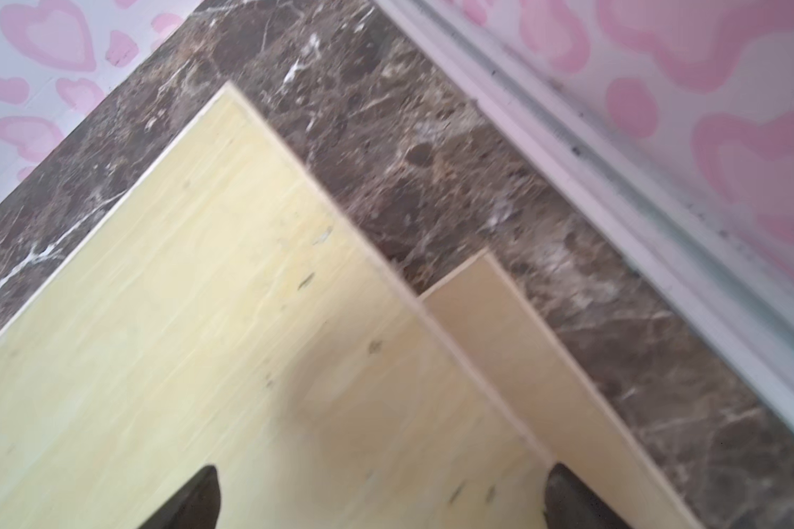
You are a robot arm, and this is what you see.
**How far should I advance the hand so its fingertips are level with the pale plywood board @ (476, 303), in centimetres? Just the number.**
6.9

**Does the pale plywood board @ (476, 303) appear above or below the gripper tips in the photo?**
above

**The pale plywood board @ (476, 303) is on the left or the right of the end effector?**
right

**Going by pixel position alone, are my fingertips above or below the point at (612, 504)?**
above

